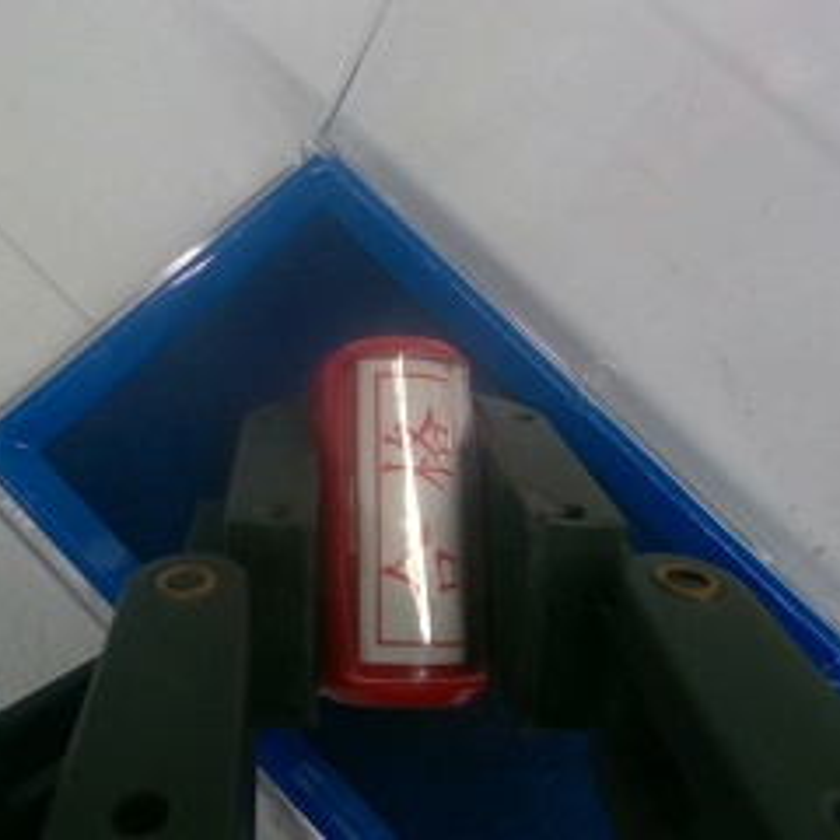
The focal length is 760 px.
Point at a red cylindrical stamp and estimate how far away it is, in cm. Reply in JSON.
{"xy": [390, 386], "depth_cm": 9.1}
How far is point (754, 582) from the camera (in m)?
0.128
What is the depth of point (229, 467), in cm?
12.7
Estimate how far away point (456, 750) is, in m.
0.120
